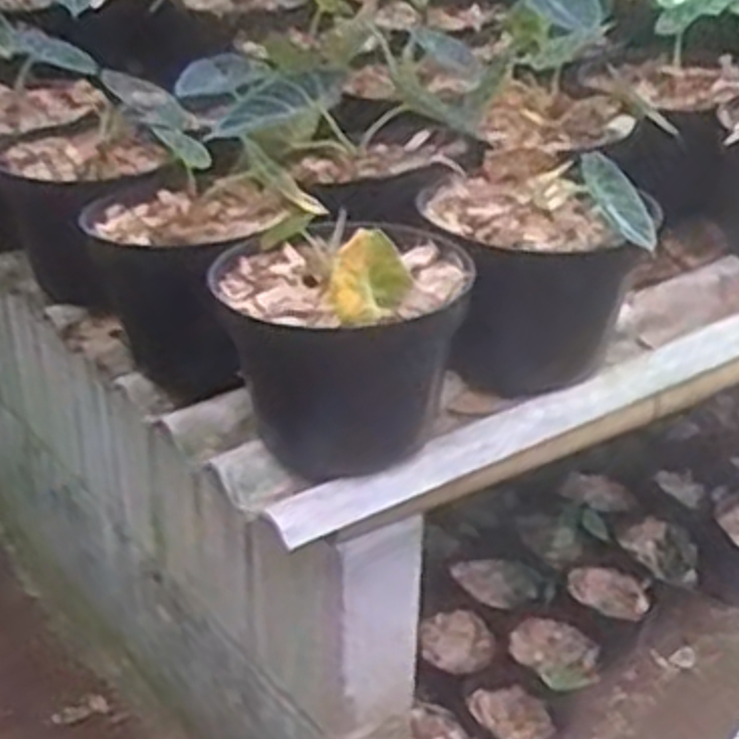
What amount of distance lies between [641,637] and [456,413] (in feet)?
1.531

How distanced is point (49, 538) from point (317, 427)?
615mm

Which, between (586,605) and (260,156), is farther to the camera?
(586,605)

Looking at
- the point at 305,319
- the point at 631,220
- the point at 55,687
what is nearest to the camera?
the point at 305,319

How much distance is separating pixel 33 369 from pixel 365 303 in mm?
572

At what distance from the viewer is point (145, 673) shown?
3.812ft

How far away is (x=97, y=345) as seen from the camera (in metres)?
0.948

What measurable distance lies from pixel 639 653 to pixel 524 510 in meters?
0.193

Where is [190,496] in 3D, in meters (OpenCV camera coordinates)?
(-0.154, 0.109, 0.977)

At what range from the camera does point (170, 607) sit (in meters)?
1.075

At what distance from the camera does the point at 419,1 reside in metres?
1.320

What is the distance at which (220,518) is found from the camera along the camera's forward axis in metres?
0.938

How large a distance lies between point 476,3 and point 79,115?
472mm

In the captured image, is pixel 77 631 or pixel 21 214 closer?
pixel 21 214

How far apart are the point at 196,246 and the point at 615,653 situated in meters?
0.667

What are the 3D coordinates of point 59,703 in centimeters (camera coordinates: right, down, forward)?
(-32.2, 34.8, 116.8)

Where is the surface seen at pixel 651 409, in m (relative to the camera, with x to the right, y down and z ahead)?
(0.217, 0.031, 0.902)

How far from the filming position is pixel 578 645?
1126 millimetres

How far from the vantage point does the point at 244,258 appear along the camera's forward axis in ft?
2.631

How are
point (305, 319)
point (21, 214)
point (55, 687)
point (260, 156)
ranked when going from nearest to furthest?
point (305, 319) < point (260, 156) < point (21, 214) < point (55, 687)

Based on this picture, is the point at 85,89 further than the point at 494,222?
Yes

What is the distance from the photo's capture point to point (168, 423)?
0.858 meters

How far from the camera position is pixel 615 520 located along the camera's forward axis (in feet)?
4.087
